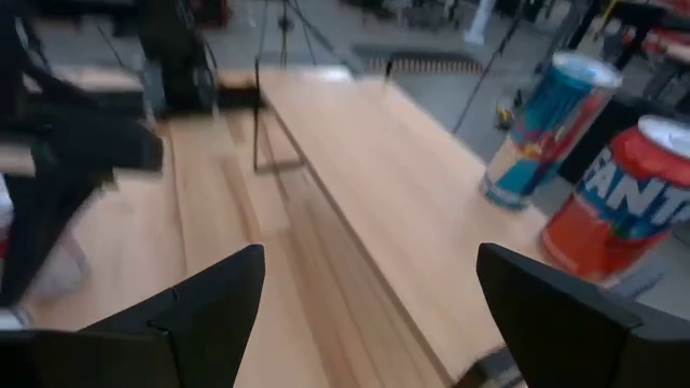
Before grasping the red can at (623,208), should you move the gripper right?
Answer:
yes
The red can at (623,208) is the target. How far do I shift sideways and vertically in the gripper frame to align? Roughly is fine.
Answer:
18 cm to the right and 4 cm down
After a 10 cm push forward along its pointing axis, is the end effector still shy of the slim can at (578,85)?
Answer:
yes
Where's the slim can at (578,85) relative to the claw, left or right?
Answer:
right
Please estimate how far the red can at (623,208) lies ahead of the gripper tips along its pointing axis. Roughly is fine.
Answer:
13 cm
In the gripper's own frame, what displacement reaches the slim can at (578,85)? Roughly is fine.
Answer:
17 cm to the right, 4 cm up and 18 cm forward
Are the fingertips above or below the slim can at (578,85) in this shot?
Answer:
below
